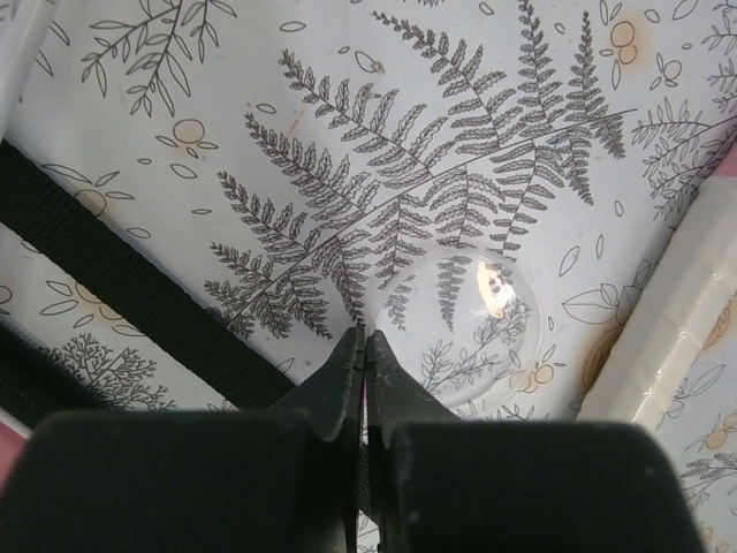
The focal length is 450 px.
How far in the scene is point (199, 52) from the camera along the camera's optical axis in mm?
119

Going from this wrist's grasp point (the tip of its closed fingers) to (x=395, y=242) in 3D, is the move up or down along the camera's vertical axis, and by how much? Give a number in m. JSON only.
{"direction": "up", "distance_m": 0.032}

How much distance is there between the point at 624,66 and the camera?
0.486ft

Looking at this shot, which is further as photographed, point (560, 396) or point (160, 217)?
point (560, 396)

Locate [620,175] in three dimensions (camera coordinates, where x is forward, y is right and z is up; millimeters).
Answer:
(159, 89, 38)

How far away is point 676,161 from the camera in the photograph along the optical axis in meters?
0.163

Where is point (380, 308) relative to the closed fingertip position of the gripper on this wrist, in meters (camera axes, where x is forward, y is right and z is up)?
(0.002, 0.005, 0.010)

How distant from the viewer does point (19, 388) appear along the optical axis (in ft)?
0.405

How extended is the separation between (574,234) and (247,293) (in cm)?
11.6

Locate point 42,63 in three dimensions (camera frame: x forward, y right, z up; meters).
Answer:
(0.111, -0.082, 0.054)

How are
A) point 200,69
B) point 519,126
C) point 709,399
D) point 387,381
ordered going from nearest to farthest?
point 387,381, point 200,69, point 519,126, point 709,399

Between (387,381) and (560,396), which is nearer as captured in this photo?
(387,381)

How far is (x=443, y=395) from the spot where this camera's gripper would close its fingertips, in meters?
0.042

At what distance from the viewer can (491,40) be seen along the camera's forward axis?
0.136 metres

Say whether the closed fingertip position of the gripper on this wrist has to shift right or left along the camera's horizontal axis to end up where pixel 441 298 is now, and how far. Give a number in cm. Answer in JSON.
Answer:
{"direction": "right", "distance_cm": 2.7}

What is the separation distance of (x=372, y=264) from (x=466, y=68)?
0.067 meters

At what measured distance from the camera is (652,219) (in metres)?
0.168

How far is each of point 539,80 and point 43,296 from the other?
16.3 cm

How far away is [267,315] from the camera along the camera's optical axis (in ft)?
0.469

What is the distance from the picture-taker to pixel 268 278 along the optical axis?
0.459ft

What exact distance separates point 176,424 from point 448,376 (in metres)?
0.142

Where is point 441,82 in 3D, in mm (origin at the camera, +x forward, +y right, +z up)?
(136, 22, 60)

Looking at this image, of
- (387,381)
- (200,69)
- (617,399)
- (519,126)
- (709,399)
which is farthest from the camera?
(709,399)

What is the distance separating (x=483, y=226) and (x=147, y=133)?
4.16 inches

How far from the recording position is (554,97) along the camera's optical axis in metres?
0.145

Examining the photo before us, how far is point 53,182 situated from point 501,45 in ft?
0.439

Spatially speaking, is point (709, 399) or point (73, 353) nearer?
point (73, 353)
